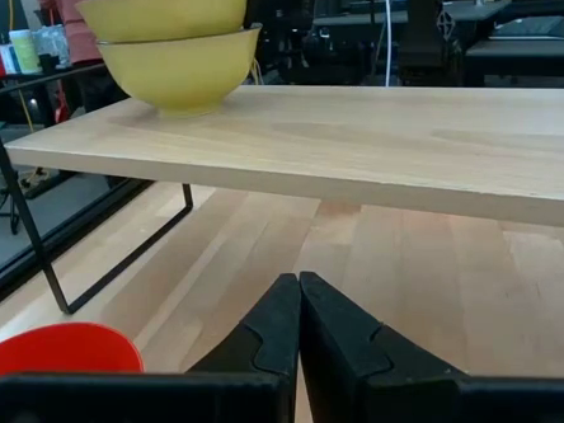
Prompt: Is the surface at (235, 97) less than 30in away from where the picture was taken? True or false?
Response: True

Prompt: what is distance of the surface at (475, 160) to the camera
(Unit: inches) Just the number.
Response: 7.8

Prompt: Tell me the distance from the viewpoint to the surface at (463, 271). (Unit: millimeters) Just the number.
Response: 376

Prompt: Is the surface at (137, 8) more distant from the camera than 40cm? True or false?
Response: False

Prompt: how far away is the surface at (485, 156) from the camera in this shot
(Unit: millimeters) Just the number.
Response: 202

